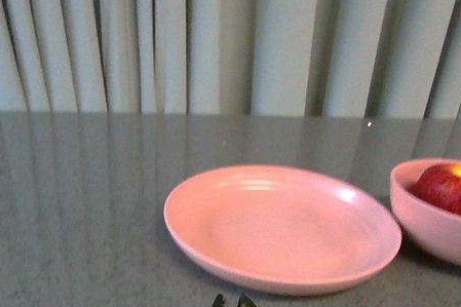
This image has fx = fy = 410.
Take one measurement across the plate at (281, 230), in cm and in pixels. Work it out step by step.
Real size: about 17.9 cm
Opposite edges: (164, 215), (399, 245)
Apparent size = sqrt((399 - 164)^2 + (245 - 215)^2) = 237 px
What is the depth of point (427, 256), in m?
0.34
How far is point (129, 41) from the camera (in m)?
0.67
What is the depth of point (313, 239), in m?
0.35
